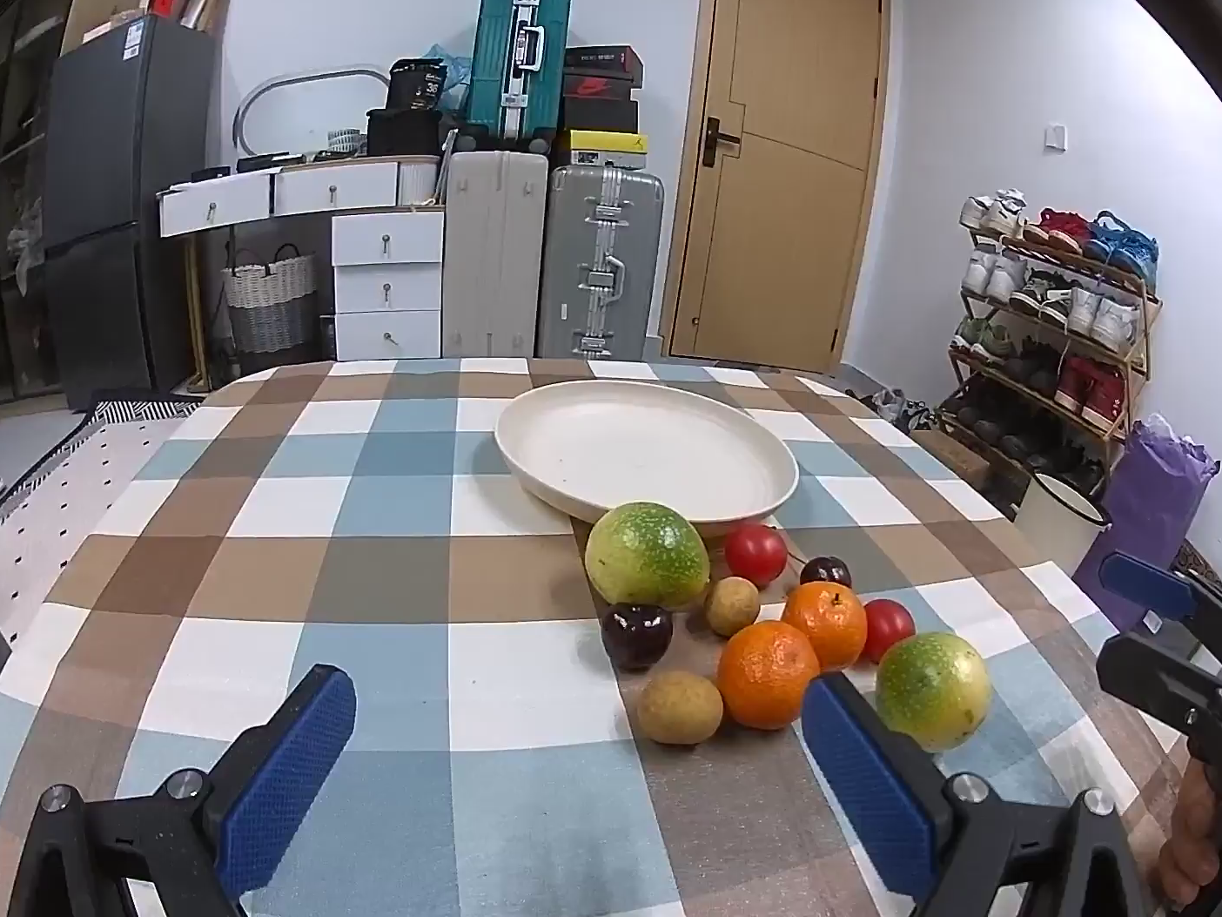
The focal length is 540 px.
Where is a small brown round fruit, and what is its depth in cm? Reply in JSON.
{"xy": [680, 706], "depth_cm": 16.9}
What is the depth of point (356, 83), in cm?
132.4
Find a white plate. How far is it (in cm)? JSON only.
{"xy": [598, 447], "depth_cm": 36.8}
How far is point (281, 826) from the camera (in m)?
0.067
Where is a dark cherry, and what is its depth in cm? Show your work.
Pixel: (636, 636)
Edge pixels: (601, 637), (671, 637)
Apparent span = 671 - 601 = 70 px
True span: about 2.7 cm
Depth = focal length * true span / apparent span = 540 * 2.7 / 70 = 20.8 cm
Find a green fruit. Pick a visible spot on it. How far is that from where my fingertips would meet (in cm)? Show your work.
Where the fingertips would meet: pixel (575, 655), depth: about 13.1 cm
Green fruit: pixel (646, 553), depth: about 21.2 cm
Forward = object depth - fingertip depth = 21.2 - 13.1 = 8.1 cm
Right of the fingertips: about 2.8 cm
Down from the fingertips: about -2.0 cm
Distance = sqrt(forward^2 + right^2 + down^2) = sqrt(8.1^2 + 2.8^2 + (-2.0)^2) = 8.8 cm
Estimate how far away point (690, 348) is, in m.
2.201
